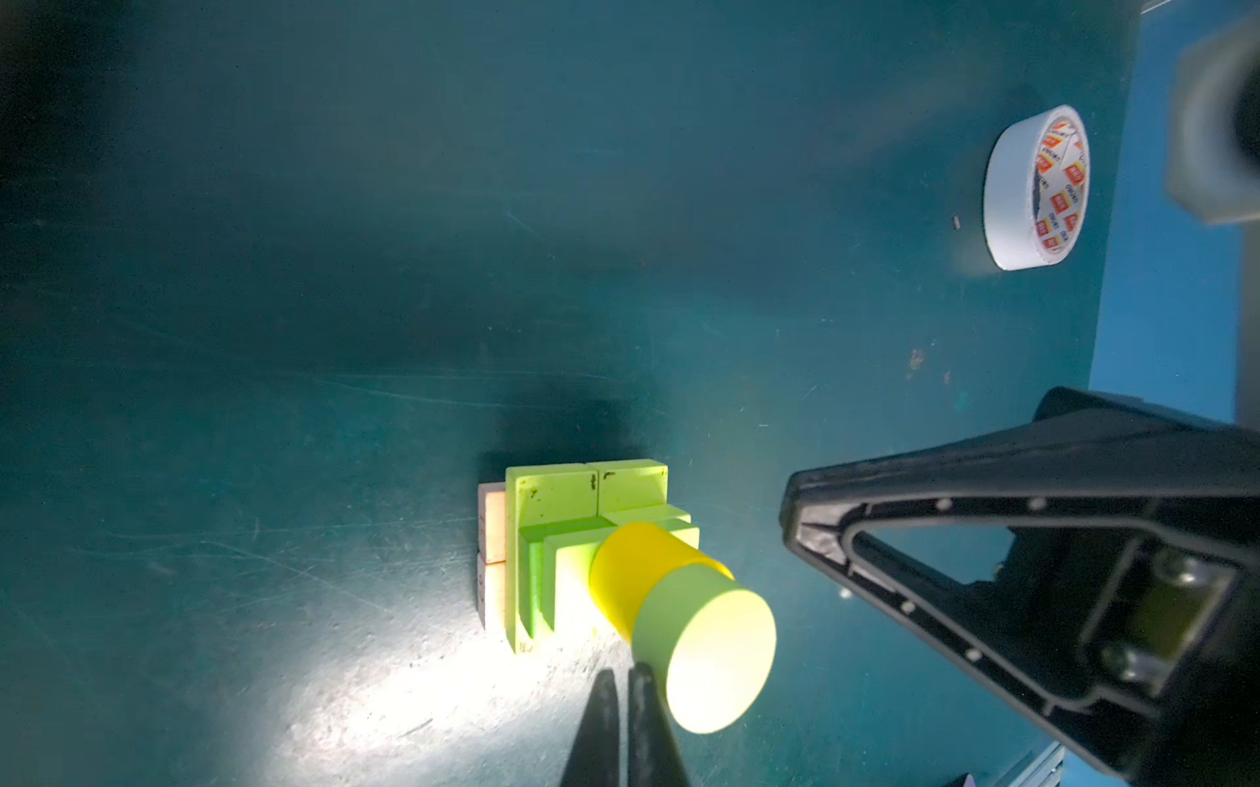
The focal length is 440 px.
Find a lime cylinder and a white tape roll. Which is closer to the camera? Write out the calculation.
Lime cylinder: at (693, 621), depth ≈ 9.4 cm
White tape roll: at (1039, 162), depth ≈ 31.2 cm
Comparison: 9.4 < 31.2
Answer: lime cylinder
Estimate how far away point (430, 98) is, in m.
0.146
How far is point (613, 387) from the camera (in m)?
0.190
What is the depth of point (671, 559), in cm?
11.3
